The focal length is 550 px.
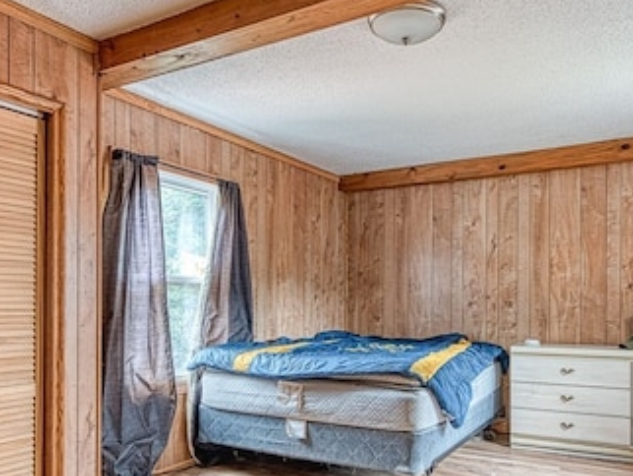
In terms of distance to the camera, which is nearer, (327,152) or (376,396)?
(376,396)

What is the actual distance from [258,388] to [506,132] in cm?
235

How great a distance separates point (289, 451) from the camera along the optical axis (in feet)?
9.92

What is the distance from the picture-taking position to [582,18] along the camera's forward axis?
87.0 inches

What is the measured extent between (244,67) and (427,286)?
8.17 feet

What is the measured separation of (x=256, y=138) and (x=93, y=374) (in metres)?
2.14

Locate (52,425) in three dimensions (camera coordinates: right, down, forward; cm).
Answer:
(-106, 77, 232)

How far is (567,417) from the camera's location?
3.42 m

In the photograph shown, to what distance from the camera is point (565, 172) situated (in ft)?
13.5

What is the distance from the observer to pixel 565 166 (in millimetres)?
4043

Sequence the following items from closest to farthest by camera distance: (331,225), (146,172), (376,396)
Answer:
(376,396)
(146,172)
(331,225)

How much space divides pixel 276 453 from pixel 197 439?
627 mm

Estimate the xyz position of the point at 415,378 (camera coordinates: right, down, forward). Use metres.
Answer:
(0.51, 0.71, 2.68)

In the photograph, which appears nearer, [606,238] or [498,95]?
[498,95]

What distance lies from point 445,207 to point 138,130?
244 cm

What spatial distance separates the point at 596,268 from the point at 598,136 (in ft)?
3.10

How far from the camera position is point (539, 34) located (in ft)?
7.74

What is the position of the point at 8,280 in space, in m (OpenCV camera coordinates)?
(-1.17, 0.18, 2.30)

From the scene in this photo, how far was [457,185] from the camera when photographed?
4.59m

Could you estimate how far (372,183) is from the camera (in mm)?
4947

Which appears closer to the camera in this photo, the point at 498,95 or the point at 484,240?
the point at 498,95

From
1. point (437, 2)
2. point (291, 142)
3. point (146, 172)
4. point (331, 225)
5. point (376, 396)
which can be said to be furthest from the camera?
point (331, 225)

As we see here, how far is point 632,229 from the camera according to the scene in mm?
3797
